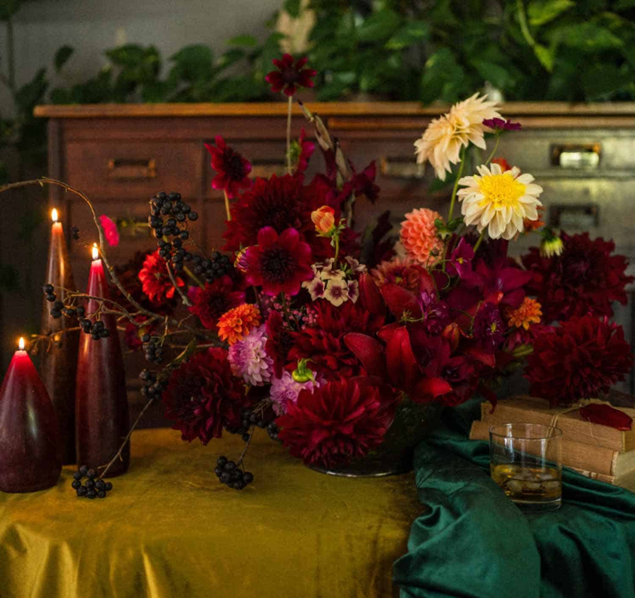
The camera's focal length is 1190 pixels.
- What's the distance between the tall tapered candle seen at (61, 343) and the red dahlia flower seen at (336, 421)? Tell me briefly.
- Just about 1.3ft.
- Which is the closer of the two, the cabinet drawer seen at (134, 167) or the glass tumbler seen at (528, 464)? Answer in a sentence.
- The glass tumbler is closer.
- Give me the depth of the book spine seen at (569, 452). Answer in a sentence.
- I'd estimate 4.5ft.
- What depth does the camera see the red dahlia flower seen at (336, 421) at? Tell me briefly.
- About 4.1ft.
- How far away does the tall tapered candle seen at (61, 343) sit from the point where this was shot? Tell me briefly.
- 4.7ft, roughly.
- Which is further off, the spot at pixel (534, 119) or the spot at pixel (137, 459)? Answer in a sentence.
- The spot at pixel (534, 119) lies farther out.
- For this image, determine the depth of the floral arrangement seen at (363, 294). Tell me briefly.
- Roughly 4.4ft.
